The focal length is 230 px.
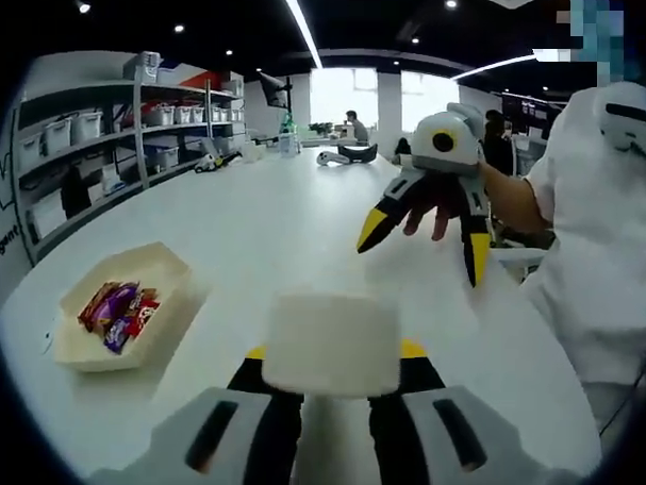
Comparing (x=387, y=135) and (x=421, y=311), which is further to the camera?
(x=387, y=135)

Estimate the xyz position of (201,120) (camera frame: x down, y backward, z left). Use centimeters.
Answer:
(-174.0, -255.6, 178.1)

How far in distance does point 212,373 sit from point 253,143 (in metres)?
1.161

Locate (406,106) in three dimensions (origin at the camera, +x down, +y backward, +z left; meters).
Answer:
(-3.321, -4.497, -1.993)

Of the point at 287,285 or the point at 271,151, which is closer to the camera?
the point at 287,285

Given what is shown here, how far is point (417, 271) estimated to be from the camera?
0.741ft

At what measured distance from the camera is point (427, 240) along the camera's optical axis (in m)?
0.283

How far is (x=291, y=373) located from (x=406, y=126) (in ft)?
19.104

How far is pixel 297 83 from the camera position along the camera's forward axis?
445.6 centimetres

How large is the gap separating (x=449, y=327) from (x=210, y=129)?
12.066ft

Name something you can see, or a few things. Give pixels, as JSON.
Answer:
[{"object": "cream tray", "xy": [64, 346]}]

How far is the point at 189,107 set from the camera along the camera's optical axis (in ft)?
7.299

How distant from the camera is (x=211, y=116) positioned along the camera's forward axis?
2.769 metres

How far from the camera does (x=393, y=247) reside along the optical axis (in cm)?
27.3

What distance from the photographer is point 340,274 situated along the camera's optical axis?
230 mm

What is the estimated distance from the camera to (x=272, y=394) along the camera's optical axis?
66mm

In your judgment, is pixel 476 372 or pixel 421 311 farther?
pixel 421 311

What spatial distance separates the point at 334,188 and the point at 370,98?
5.308m
